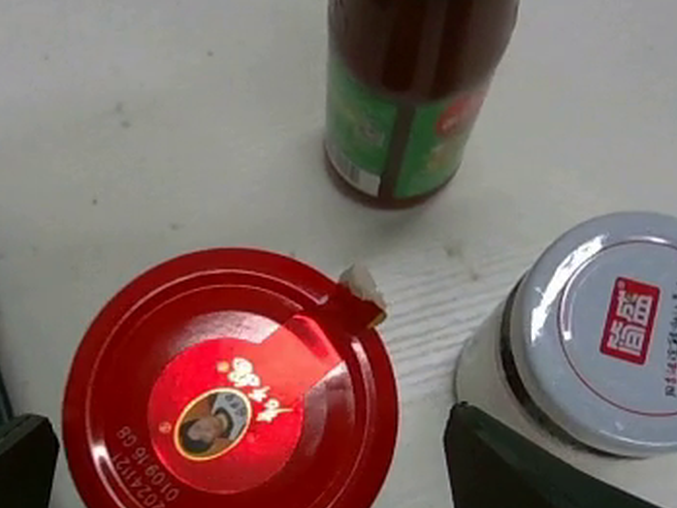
- point (x=4, y=282) depth (from camera): 290 mm
- depth reading for point (x=82, y=439): 141 mm
- the pale-lidded jar seen at (x=639, y=334) camera range: 190 mm
- estimated depth of point (x=619, y=466): 274 mm
- distance from camera to point (x=321, y=386): 144 mm
- point (x=416, y=413) depth: 278 mm
- the pale-lidded jar seen at (x=639, y=334) / point (x=322, y=344) distance: 87 mm
- point (x=491, y=342) distance from viewpoint: 220 mm
